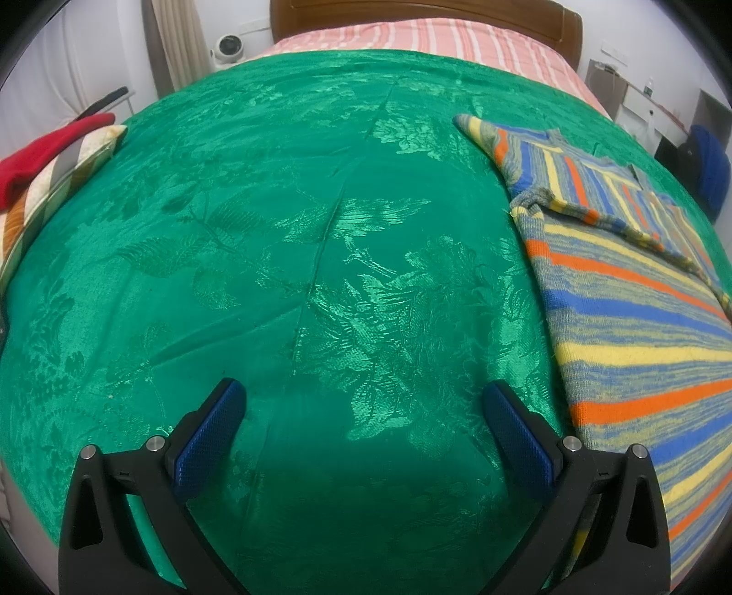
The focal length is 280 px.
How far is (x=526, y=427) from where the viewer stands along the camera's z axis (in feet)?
0.231

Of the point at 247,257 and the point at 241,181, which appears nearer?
the point at 247,257

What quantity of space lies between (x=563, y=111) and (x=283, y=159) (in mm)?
573

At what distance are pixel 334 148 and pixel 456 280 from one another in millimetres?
129

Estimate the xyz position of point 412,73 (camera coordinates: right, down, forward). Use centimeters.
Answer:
(8.2, -38.3, 34.5)

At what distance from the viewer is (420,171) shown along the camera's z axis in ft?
0.543

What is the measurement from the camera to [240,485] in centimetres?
8.0

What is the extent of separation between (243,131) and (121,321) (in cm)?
18.6

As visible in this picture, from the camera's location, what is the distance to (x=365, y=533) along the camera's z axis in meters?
0.072

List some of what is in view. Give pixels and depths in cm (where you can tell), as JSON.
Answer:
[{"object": "green bedspread", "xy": [298, 275], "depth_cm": 12.3}, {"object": "striped cushion", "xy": [63, 169]}, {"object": "striped knit sweater", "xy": [641, 311]}]

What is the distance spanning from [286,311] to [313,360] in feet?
0.080

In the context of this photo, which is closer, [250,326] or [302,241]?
[250,326]

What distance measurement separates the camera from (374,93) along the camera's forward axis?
0.253 metres

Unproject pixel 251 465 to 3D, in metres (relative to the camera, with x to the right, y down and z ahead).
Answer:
(-0.041, 0.059, 0.085)

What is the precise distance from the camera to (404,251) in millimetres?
132

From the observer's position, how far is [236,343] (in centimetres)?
10.8

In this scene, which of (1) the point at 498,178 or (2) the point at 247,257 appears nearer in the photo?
(2) the point at 247,257

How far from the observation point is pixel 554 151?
21.0cm
